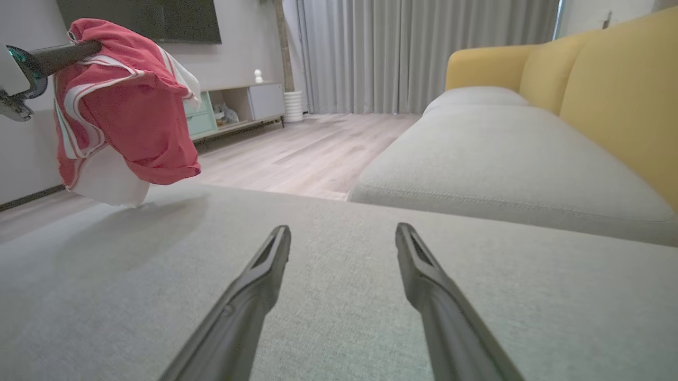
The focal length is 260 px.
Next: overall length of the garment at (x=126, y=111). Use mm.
228mm
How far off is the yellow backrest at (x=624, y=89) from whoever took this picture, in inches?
25.1in
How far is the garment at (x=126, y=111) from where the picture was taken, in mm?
300mm
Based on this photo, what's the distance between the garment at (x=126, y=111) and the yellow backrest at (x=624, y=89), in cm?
106.8cm
